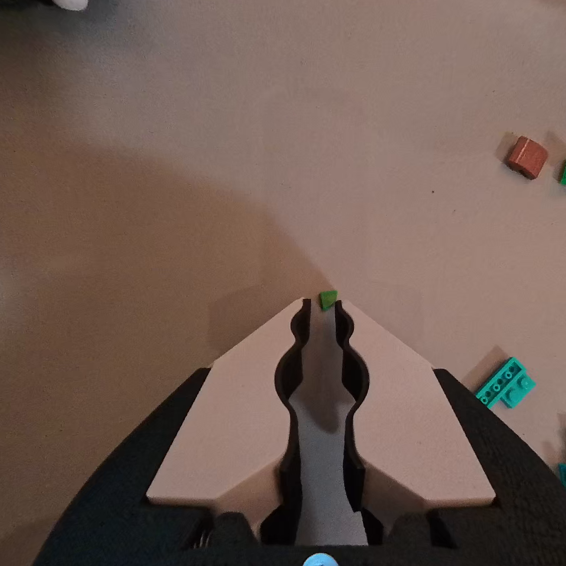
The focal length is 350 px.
Input: Is the grey table at column 223, row 98 out past 8.8 cm from the camera?
(a) No
(b) Yes
Output: b
Input: Does the gap between the lens and the surface at column 298, row 528 exceed 6 cm?
(a) No
(b) Yes
Output: b
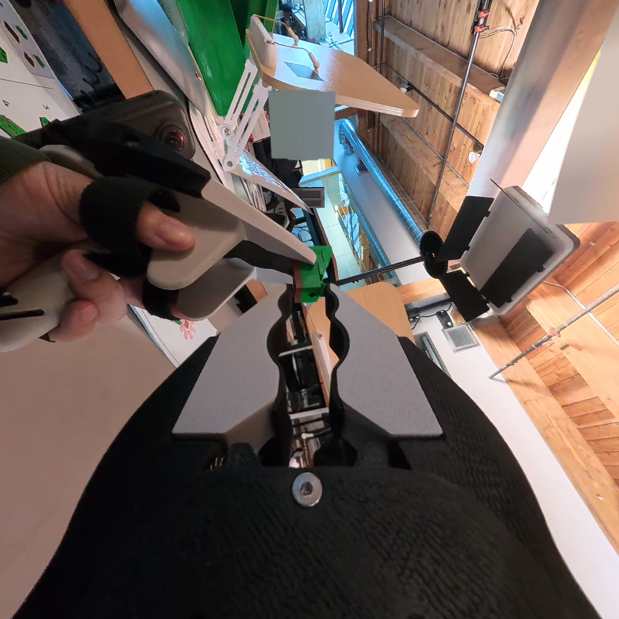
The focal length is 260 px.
Input: Is the surface at column 555, row 286 out past 200 cm from the camera?
(a) No
(b) Yes
Output: b
Input: Does the gap between the lens and the printed sheet at column 23, row 50 exceed 40 cm?
(a) No
(b) Yes
Output: a
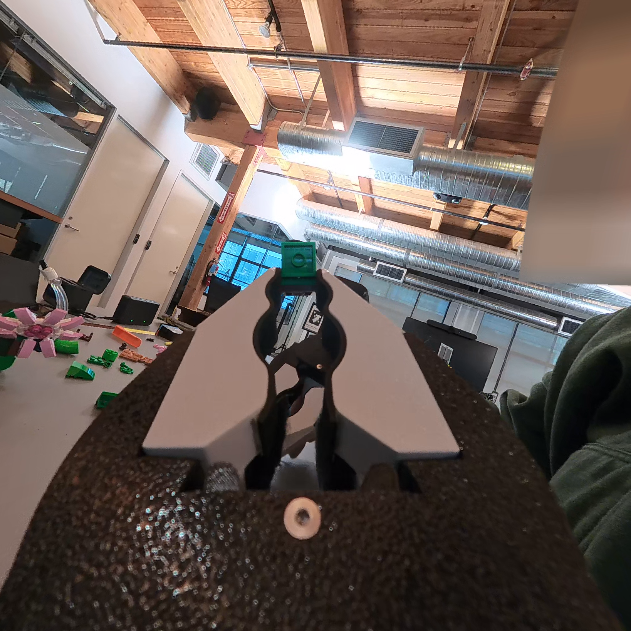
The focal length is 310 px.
Input: Is the single stud at column 298, row 263 out past 7 cm from the camera?
(a) Yes
(b) No
Output: a
Input: Does the gap between the lens and the dark green sleeve at column 610, row 433 exceed 40 cm?
(a) No
(b) Yes
Output: a
